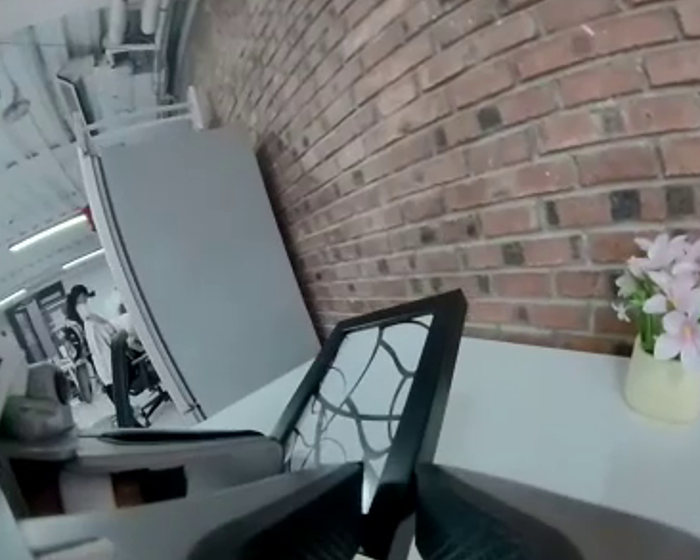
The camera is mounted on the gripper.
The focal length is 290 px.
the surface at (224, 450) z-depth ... 11.2 centimeters
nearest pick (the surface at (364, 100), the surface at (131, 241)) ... The surface at (364, 100)
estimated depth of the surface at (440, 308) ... 15.1 centimeters
